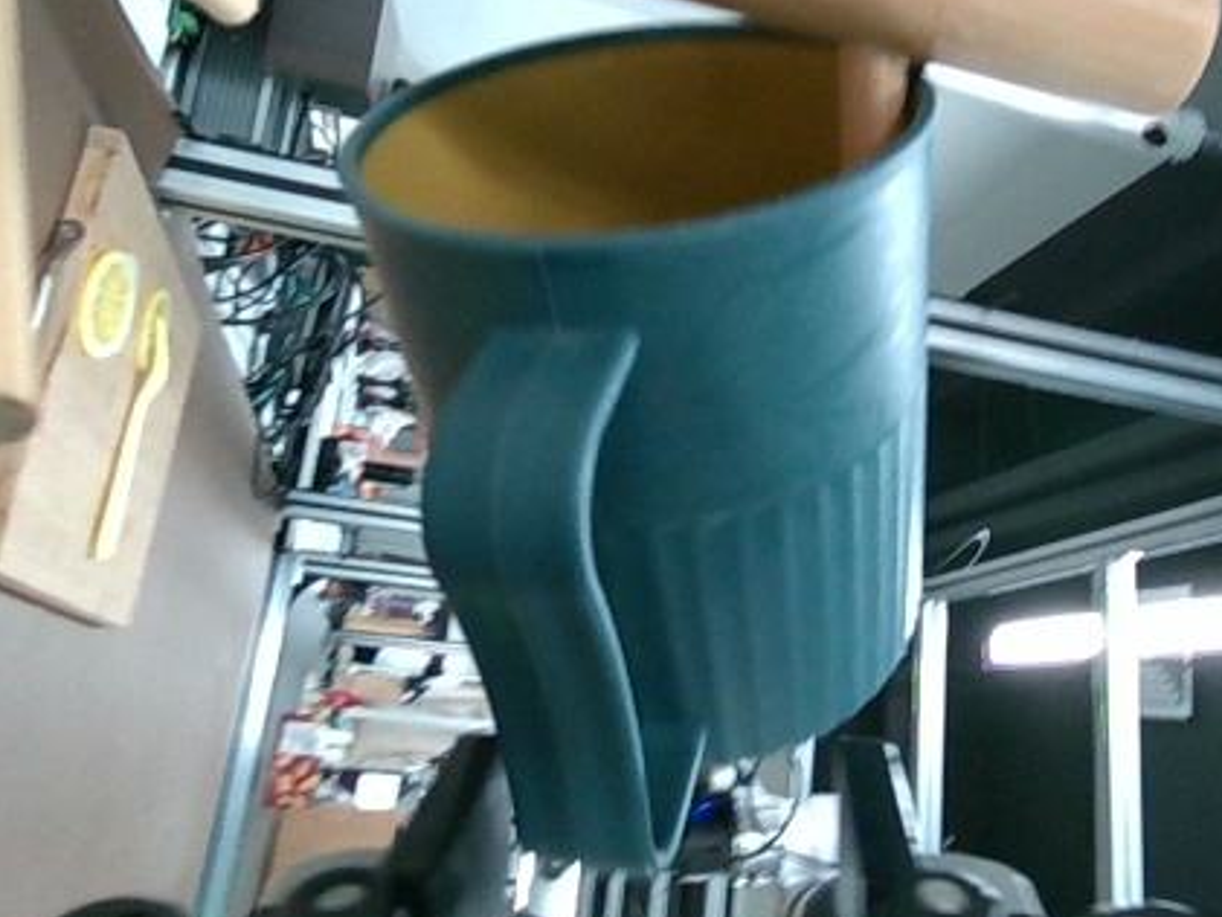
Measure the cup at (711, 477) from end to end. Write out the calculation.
Actual size ≈ 10.6 cm
Endpoints: (613, 35), (771, 749)
Size in the image = √((771 − 613)² + (749 − 35)²) = 731 px
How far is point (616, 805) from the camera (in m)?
0.133
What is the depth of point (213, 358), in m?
1.054
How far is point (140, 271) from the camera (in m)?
0.688
